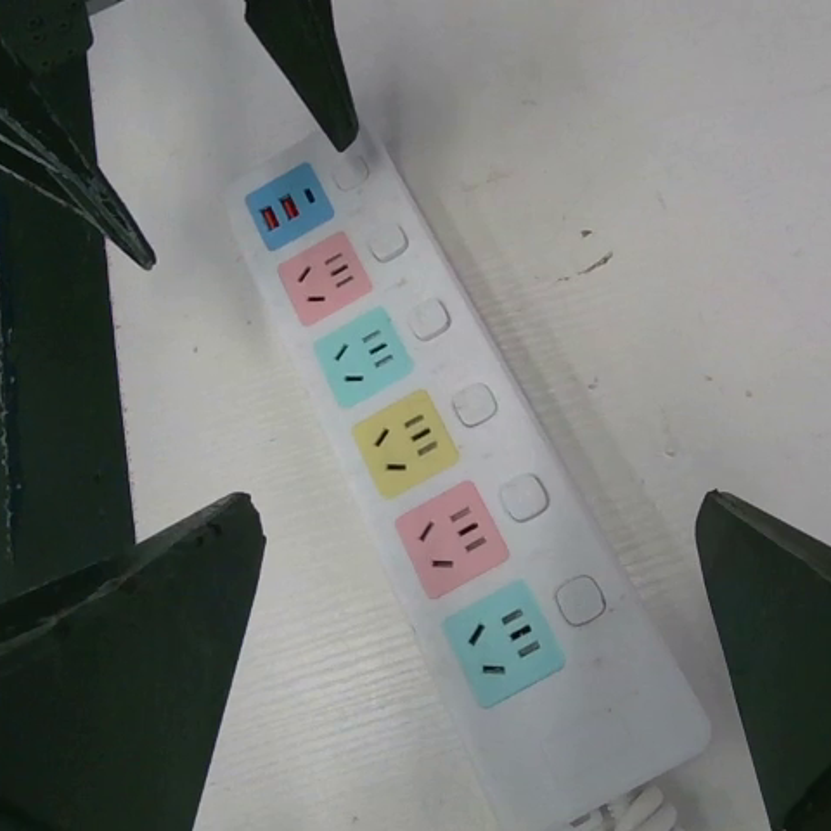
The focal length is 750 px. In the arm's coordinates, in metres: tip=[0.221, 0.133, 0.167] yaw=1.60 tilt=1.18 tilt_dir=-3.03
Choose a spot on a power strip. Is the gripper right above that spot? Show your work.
Power strip: pixel (565, 691)
Spot straight below the gripper: (549, 572)
Gap right in the picture: about 0.005 m
Gap up in the picture: about -0.040 m
Picture right, in the arm's axes = (cos(yaw), sin(yaw)) = (cos(1.60), sin(1.60)) = (-0.029, 1.000)
Picture up, in the arm's axes = (-sin(yaw), cos(yaw)) = (-1.000, -0.029)
Move = gap right * picture right + gap up * picture up = 0.005 * (-0.029, 1.000) + (-0.040) * (-1.000, -0.029) = (0.040, 0.006) m
Goal = tip + move = (0.221, 0.133) + (0.040, 0.006) = (0.261, 0.139) m
Length of the move = sqrt(0.040^2 + 0.006^2) = 0.040 m
Lined up (within 0.02 m)? 0.040 >= 0.02, so no
